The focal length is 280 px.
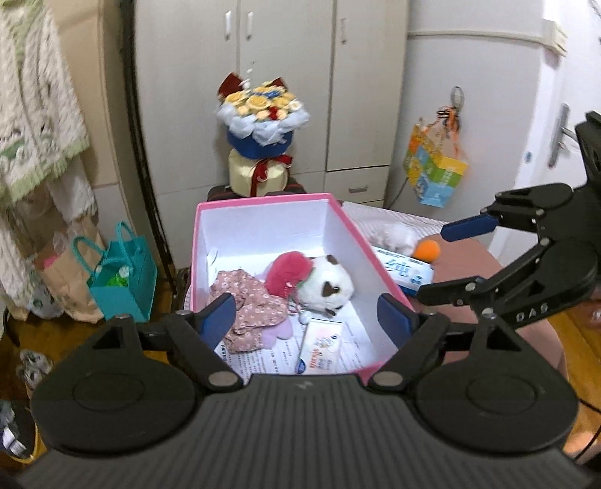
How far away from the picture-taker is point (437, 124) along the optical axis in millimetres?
869

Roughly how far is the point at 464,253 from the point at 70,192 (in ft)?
4.204

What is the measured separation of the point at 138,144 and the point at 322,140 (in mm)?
692

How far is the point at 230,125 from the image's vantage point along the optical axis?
2.250ft

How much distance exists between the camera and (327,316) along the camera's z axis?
35.9cm

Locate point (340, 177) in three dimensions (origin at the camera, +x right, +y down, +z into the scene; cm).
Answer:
(16.4, -24.0, 120.9)

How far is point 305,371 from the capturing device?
274mm

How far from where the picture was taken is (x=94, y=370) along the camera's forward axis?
0.161 feet

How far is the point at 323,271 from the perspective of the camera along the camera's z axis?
0.340m

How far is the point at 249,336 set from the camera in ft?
0.933

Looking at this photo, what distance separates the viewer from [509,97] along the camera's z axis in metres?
0.583

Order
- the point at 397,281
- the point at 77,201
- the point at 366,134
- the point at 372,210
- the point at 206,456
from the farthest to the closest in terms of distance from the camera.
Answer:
the point at 366,134
the point at 77,201
the point at 372,210
the point at 397,281
the point at 206,456

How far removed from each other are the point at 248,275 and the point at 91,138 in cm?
99.0

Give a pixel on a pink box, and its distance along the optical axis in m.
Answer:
(349, 222), 0.372 m

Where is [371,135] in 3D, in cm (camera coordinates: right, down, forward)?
(29.5, -41.6, 114.1)

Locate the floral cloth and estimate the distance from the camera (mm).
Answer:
(249, 301), 312 mm

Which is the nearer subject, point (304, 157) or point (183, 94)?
point (183, 94)

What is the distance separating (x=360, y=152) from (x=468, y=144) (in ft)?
1.598

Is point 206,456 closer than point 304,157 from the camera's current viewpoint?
Yes
